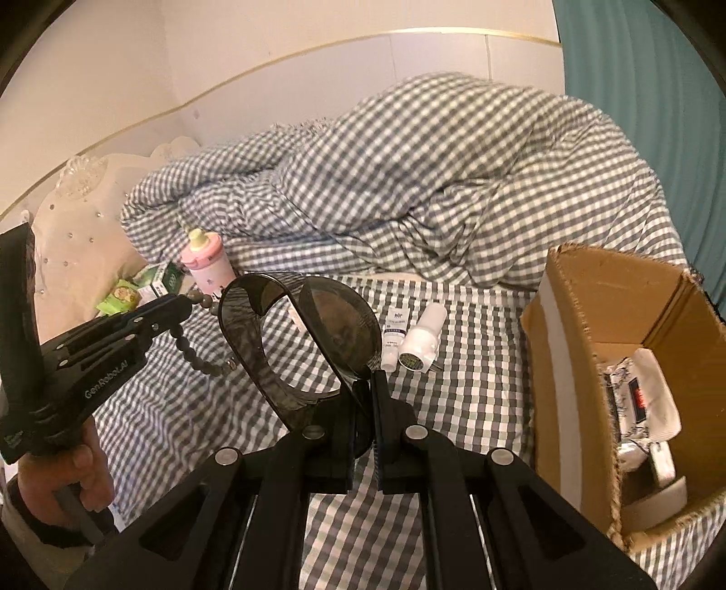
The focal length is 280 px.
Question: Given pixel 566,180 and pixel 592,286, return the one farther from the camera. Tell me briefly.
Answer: Of pixel 566,180 and pixel 592,286, the one with the larger depth is pixel 566,180.

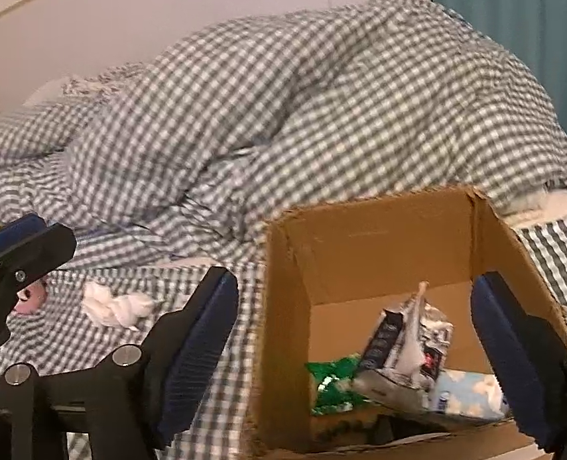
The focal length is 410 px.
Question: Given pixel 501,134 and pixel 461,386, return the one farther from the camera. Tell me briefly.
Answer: Of pixel 501,134 and pixel 461,386, the one with the larger depth is pixel 501,134.

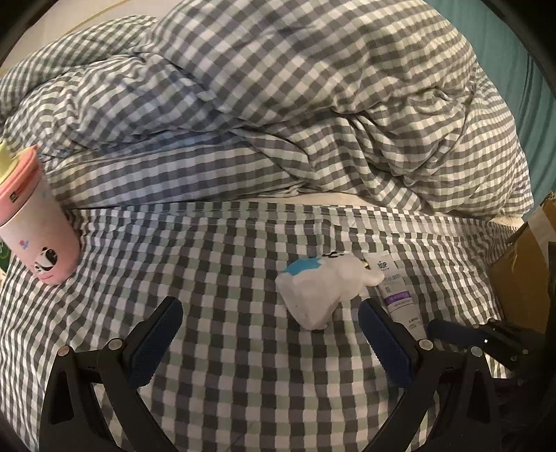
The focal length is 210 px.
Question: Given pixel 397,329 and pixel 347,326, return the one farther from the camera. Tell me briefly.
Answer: Of pixel 397,329 and pixel 347,326, the one with the larger depth is pixel 347,326.

